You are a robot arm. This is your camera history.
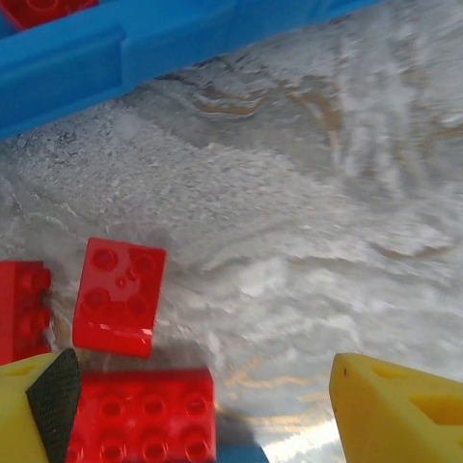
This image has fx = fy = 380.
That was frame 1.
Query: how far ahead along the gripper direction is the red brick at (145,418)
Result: ~3.2 centimeters
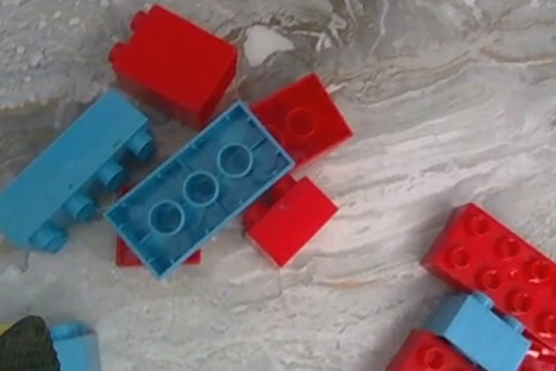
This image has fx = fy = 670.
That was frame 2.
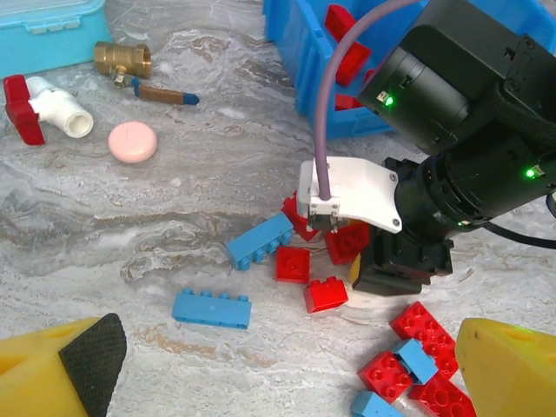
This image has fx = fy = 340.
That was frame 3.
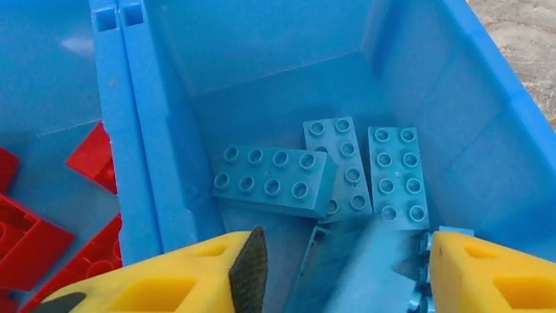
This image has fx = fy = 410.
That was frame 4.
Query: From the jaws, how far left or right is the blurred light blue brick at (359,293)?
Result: 0.8 centimeters to the right
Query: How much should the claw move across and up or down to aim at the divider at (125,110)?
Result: 8.1 centimeters to the left, then 0.3 centimeters up
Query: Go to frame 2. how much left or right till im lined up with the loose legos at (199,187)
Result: 6.5 centimeters to the left
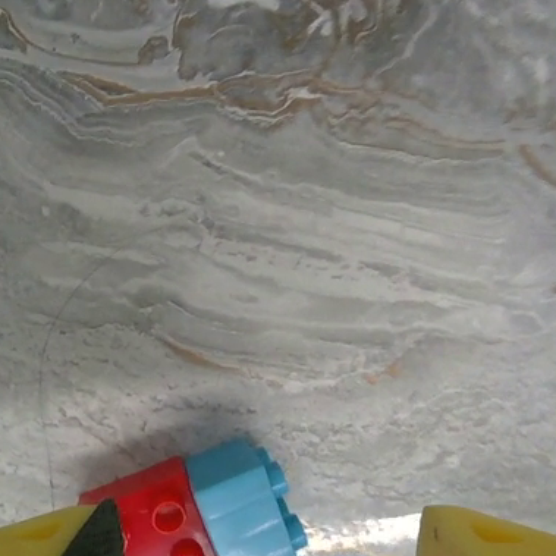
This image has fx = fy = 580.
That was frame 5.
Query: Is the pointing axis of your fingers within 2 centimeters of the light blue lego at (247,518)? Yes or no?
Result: No
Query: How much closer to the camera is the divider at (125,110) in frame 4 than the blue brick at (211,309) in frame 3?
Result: 13.3 centimeters
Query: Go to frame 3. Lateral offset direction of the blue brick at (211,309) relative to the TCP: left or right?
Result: Left
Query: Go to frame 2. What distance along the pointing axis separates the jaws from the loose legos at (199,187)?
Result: ~14.3 centimeters
